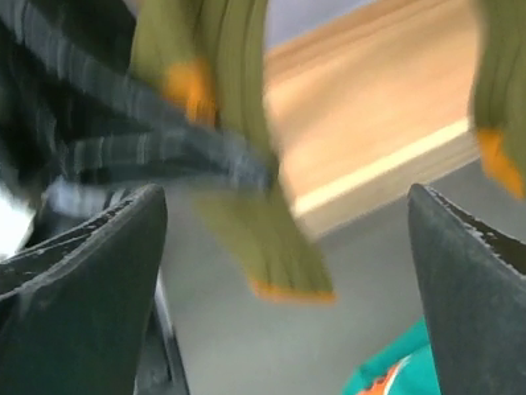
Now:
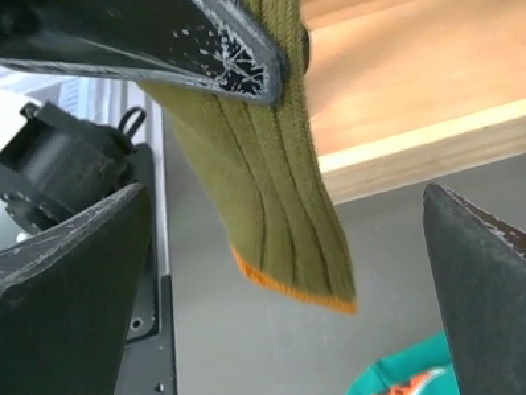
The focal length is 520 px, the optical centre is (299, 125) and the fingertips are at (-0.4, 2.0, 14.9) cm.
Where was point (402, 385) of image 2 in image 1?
[382, 376]
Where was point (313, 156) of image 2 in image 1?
[289, 211]
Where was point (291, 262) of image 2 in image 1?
[288, 277]
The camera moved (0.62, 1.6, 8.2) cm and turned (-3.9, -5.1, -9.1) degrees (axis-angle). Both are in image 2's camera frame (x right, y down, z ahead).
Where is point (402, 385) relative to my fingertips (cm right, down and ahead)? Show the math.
Same point in image 1: (382, 376)
Lens distortion: small
Without the rotation = (382, 376) rotated by (3.9, 5.1, 9.1) degrees = (389, 350)
Disparity in y = 350 − 385 = -35 px
Pixels from centre = 350 − 125 = 225 px
Depth = (focal length × move down − pixels from centre × move ahead) / disparity = (520 × 1.6 − 225 × 8.2) / (-35) = (832 − 1845) / (-35) = -1013 / (-35) = 28.9 cm
Right of the camera ≈ 5.8 cm
Down from the camera ≈ 14.6 cm
Offset = (right, down, depth) − fingertips = (5.8, 14.6, 28.9) − (-0.4, 2.0, 14.9) = (6.2, 12.6, 14.0) cm
If I closed now, would that point be between the fingertips? no
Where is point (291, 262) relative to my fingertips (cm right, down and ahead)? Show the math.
Same point in image 1: (288, 277)
Lens distortion: too large to triangulate
Depth by eye ≈ 15.9 cm
Right of the camera = (x − centre x) × depth / focal length = (291 − 299) × 15.9 / 520 = -0.2 cm
Down from the camera = (y − centre y) × depth / focal length = (262 − 125) × 15.9 / 520 = 4.2 cm
Offset = (right, down, depth) − fingertips = (-0.2, 4.2, 15.9) − (-0.4, 2.0, 14.9) = (0.2, 2.2, 1.0) cm
If I closed now, would that point be between the fingertips? no
